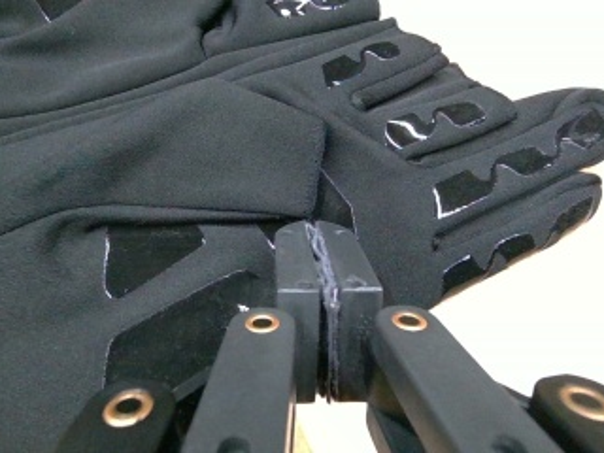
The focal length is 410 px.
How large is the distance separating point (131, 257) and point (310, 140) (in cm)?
7.1

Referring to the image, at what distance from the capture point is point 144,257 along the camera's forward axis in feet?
0.408

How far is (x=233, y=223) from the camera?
0.446 feet

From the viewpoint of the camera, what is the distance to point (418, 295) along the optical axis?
132mm

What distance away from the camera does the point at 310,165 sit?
0.142 meters

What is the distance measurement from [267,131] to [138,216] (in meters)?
0.052

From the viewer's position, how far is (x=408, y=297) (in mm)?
132

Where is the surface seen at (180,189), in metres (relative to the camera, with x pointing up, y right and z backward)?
(0.012, -0.041, -0.135)

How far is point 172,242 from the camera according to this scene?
0.129 m

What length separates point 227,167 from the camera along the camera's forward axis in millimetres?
139

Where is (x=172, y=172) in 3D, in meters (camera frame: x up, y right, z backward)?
(0.018, -0.044, -0.136)

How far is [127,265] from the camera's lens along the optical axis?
12.3cm

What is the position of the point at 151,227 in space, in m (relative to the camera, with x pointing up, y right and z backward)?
(0.000, -0.049, -0.132)

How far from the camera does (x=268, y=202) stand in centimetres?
13.7
